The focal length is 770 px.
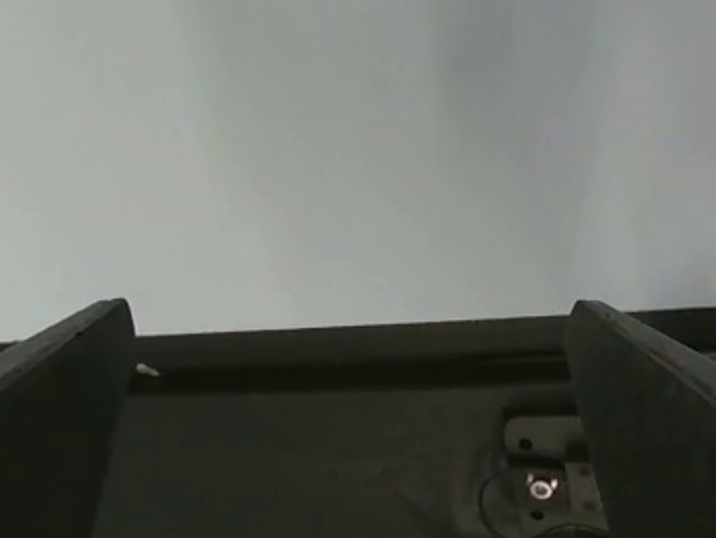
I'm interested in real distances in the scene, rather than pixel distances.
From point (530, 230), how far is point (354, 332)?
88 mm

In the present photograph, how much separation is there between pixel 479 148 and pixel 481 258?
44mm

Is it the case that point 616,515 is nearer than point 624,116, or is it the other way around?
point 616,515

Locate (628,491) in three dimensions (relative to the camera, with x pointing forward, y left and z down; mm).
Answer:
(114, -40, 33)

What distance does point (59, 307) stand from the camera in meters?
0.381

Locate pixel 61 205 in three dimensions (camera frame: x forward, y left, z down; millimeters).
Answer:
(361, 140, -30)

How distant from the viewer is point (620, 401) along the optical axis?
117 millimetres

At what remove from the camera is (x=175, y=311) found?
361mm

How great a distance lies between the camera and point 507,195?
0.297 m

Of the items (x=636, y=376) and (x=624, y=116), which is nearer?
(x=636, y=376)

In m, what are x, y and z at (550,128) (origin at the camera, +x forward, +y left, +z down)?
(0.284, -0.071, -0.052)

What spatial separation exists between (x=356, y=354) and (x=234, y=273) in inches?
2.58

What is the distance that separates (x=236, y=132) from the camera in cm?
32.2

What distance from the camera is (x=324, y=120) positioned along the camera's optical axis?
309 mm

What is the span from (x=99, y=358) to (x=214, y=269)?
22.5 centimetres

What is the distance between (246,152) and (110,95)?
68 mm

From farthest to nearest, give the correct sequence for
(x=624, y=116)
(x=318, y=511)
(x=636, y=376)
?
(x=318, y=511) → (x=624, y=116) → (x=636, y=376)

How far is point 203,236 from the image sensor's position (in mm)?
343

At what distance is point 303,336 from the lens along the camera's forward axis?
1.119 ft

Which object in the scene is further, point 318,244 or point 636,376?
point 318,244

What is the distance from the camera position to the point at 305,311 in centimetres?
34.0

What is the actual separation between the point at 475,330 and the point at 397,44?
118mm

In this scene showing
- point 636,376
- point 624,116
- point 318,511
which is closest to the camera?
point 636,376
